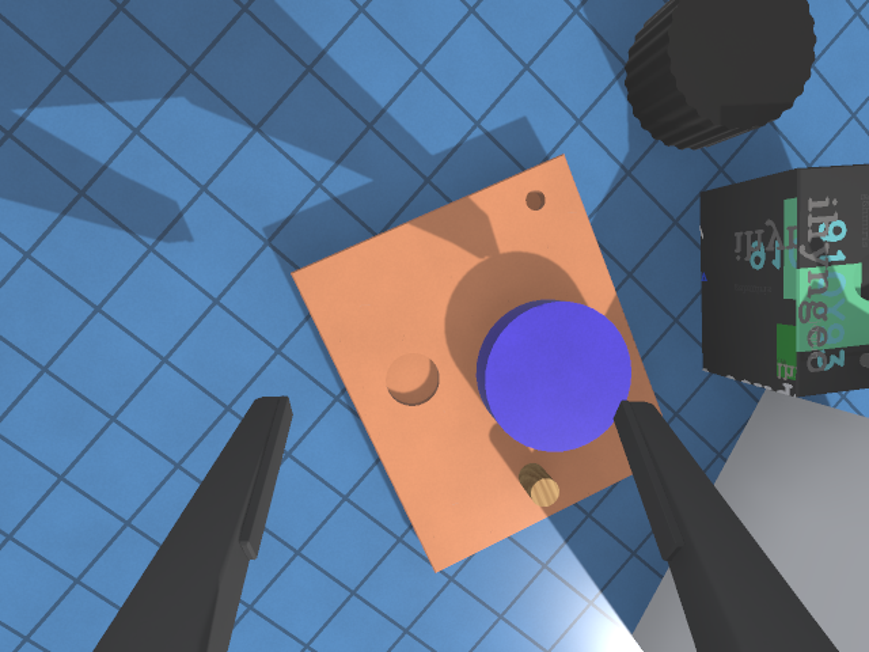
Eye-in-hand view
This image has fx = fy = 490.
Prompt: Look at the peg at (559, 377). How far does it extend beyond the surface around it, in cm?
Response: 1.3 cm

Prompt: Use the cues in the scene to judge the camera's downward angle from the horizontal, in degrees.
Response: 80 degrees

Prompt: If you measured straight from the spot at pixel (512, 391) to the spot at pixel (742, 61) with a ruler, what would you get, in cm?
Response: 12.3 cm

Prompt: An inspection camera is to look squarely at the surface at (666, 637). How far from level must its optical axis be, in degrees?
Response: 0 degrees

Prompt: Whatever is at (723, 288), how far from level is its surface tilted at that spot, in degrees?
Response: 90 degrees

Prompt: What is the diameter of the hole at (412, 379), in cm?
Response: 1.8 cm

